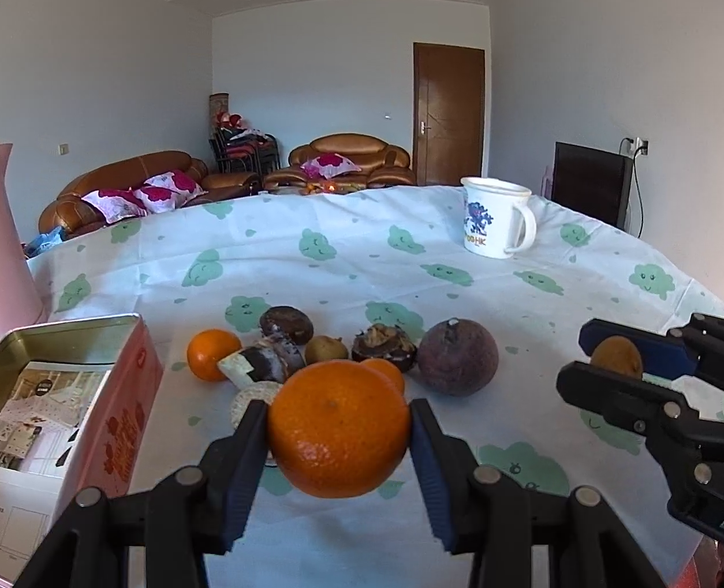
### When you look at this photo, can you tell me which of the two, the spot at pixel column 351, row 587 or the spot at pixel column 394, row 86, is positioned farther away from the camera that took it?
The spot at pixel column 394, row 86.

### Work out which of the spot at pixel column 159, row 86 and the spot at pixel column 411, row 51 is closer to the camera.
The spot at pixel column 159, row 86.

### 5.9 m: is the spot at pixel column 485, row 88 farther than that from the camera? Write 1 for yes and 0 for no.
0

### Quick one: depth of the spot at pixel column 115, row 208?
1.85 m.

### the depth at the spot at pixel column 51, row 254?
0.33 m.

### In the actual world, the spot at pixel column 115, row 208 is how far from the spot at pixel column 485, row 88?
4.15 m.

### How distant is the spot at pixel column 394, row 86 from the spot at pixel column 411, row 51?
0.54 m.

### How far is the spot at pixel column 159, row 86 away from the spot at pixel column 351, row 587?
4.18 m.

